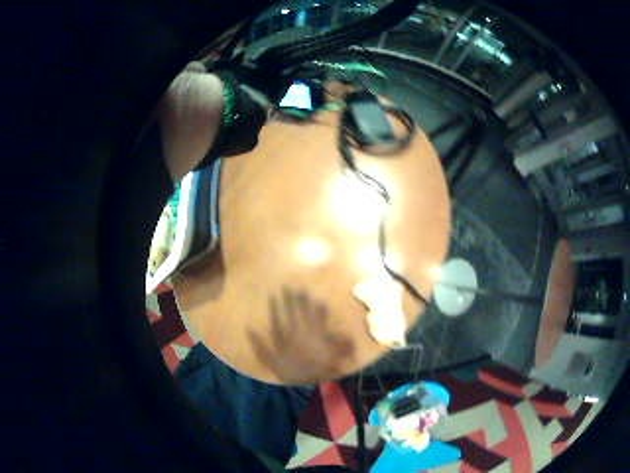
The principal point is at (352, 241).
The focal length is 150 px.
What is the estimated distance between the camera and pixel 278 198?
0.794 ft

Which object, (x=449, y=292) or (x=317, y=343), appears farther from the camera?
(x=449, y=292)

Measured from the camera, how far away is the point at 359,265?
233 millimetres

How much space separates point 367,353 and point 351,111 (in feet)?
1.485

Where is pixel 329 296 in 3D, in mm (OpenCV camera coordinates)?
(-35, 86, 223)

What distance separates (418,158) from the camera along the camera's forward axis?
0.864 ft

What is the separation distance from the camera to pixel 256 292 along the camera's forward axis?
0.716 feet

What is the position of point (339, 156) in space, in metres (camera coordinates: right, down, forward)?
(-0.024, -0.160, 0.256)

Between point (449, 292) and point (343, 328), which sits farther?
point (449, 292)

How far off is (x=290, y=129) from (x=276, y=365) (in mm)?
478

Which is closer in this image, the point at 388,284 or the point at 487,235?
the point at 388,284

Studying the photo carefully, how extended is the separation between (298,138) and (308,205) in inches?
6.26

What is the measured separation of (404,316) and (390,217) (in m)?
0.166

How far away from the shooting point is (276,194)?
24.3 cm

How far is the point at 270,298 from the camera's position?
0.218 m

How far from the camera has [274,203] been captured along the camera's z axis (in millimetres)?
240

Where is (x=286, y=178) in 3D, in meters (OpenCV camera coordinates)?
(-0.122, -0.117, 0.247)

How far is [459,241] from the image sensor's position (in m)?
1.130

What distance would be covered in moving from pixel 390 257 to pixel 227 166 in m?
0.399

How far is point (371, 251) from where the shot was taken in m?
0.238

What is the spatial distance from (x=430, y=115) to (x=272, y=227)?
1.497 metres
